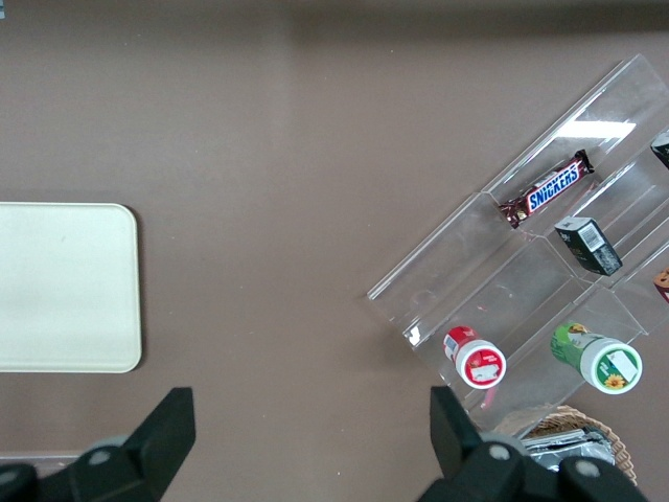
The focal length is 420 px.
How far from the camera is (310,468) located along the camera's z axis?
25.45 inches

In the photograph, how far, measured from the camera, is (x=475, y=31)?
58.8 cm

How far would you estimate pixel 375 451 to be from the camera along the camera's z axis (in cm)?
64.3

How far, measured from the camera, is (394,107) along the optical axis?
597mm

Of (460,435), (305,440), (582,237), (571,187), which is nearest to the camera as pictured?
(460,435)

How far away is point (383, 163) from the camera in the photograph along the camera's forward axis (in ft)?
1.979

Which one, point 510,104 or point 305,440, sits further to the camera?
point 305,440

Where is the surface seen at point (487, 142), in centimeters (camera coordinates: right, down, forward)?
(21.2, -15.2, 60.2)

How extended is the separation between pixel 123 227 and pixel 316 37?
388mm

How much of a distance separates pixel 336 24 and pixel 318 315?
1.364 ft

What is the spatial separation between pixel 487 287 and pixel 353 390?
0.254 m

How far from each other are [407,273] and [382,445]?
270 millimetres

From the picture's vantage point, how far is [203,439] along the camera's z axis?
0.642m

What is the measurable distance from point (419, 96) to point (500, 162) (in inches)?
5.94

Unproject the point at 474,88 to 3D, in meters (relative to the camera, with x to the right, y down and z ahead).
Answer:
(0.190, -0.228, 0.595)

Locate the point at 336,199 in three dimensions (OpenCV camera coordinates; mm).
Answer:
(-7, -71, 608)

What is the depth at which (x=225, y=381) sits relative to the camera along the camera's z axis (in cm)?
63.3

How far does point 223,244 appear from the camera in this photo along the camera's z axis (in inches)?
24.14

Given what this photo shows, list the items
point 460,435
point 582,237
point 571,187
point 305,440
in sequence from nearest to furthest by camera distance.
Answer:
1. point 460,435
2. point 582,237
3. point 571,187
4. point 305,440

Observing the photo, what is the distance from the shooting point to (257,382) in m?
0.632

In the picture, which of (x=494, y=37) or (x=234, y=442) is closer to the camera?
(x=494, y=37)

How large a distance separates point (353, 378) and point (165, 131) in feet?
1.498
